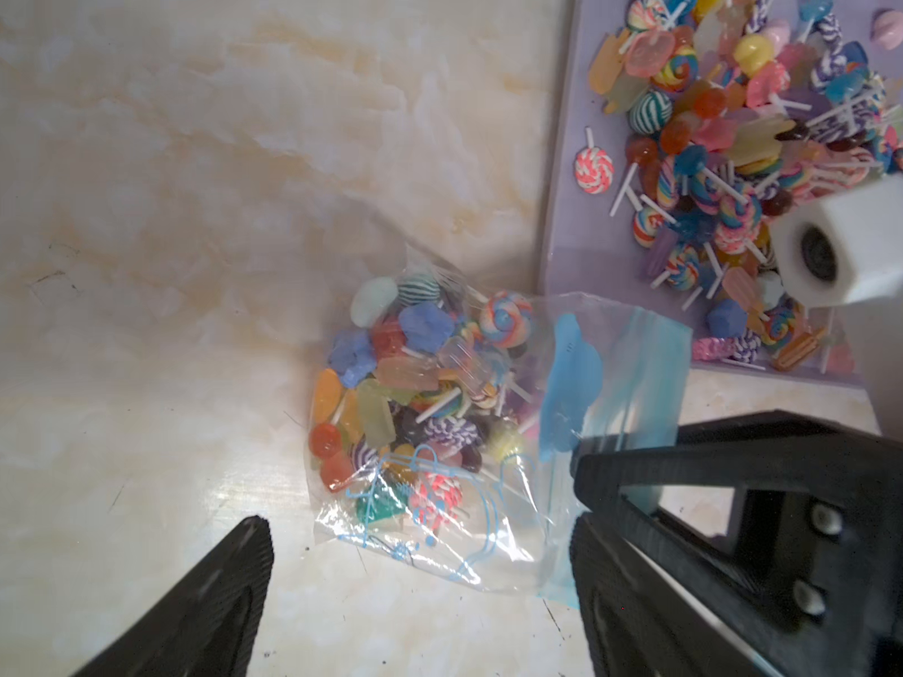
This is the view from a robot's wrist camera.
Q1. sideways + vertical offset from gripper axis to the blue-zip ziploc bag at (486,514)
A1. Right: 29 millimetres, then down: 48 millimetres

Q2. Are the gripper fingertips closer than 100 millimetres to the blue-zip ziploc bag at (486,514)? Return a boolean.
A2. True

